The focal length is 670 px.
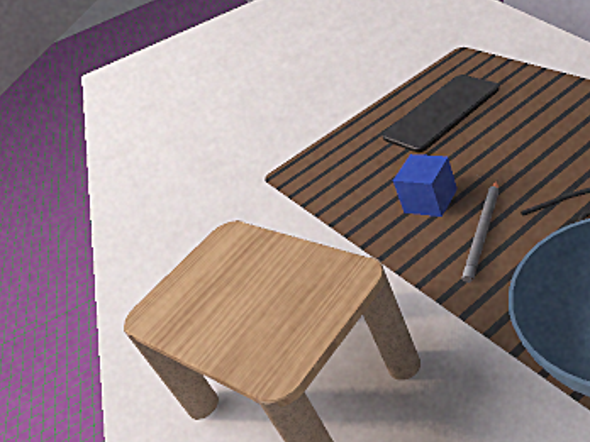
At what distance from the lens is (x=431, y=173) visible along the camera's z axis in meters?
0.640

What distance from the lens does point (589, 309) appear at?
50.0 centimetres

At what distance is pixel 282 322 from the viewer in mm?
464

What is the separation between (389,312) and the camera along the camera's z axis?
483 millimetres

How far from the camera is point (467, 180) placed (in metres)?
0.680

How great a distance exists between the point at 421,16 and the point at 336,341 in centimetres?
74.1

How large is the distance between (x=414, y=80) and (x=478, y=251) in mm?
365

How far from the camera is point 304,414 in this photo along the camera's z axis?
1.420 feet

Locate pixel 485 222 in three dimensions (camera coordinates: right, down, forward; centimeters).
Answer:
(17.8, 0.2, 60.9)

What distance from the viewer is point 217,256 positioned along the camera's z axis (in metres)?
0.548

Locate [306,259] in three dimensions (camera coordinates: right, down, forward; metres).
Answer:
(0.009, 0.029, 0.505)

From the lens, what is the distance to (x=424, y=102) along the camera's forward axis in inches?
31.95

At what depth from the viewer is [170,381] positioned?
548 millimetres

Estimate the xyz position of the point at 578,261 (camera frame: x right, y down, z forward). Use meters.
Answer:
(0.223, 0.033, 0.506)
